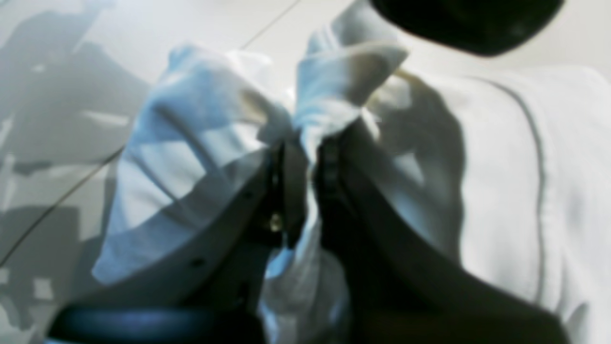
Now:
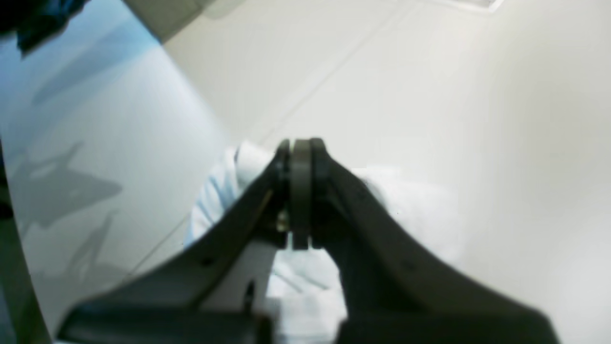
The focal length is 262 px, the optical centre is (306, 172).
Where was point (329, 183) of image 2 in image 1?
on the gripper
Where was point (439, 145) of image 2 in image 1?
[567, 49]
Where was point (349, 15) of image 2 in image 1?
out of view
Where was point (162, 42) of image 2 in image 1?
out of view
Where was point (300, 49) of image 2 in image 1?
out of view
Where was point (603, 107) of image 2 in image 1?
out of view
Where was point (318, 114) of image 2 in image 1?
out of view
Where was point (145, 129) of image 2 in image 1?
out of view
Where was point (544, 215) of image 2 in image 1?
out of view
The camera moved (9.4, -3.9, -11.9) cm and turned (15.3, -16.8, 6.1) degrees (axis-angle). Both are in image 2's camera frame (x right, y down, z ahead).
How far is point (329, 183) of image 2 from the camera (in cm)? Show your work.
Same point in image 1: it moves with the camera, so can't triangulate
Estimated depth ≈ 9.2 cm
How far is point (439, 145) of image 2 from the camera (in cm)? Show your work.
Same point in image 1: (567, 49)
Lens distortion: too large to triangulate
Estimated depth ≈ 26.2 cm
